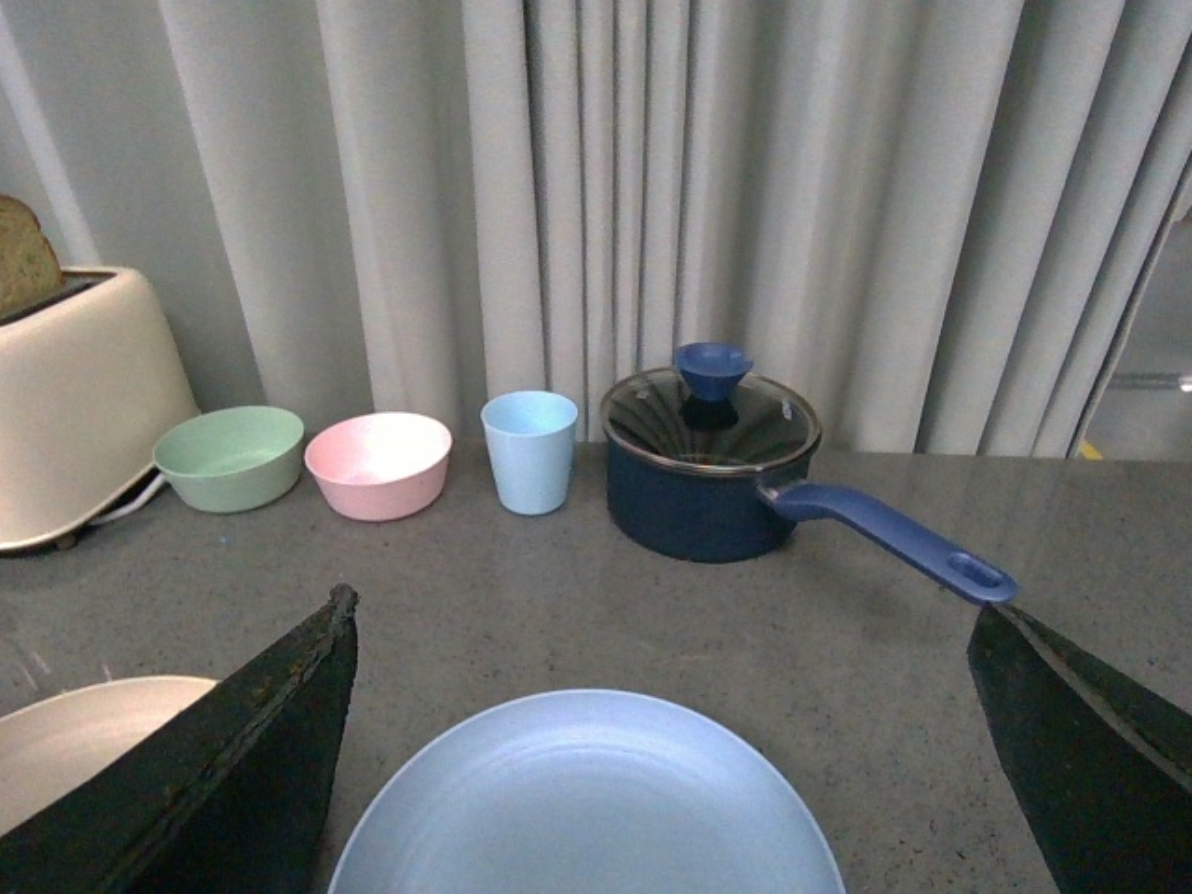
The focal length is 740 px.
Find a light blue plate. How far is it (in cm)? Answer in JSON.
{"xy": [587, 801], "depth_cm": 37.5}
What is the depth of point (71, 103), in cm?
57.4
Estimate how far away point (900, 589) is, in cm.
53.0
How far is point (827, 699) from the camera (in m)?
0.443
